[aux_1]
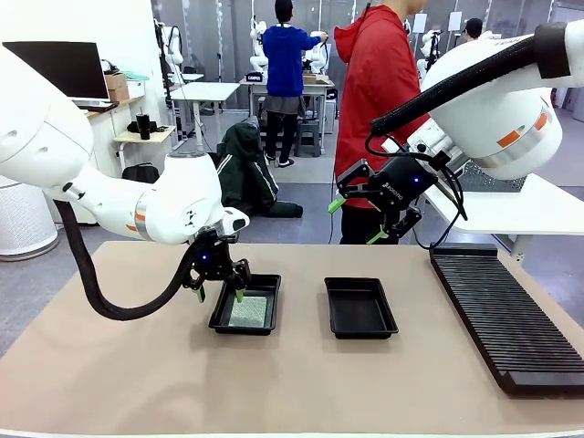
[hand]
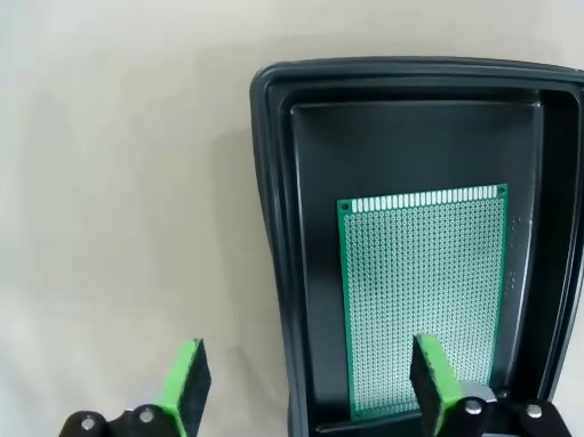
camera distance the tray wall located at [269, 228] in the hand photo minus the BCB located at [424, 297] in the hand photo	-42 millimeters
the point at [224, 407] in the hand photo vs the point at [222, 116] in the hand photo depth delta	37 millimeters
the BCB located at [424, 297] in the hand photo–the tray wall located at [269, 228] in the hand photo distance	88 millimeters
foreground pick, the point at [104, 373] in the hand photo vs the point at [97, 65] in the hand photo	the point at [97, 65] in the hand photo
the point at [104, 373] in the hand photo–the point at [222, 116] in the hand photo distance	141 millimeters
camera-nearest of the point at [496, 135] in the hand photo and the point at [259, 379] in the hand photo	the point at [496, 135] in the hand photo
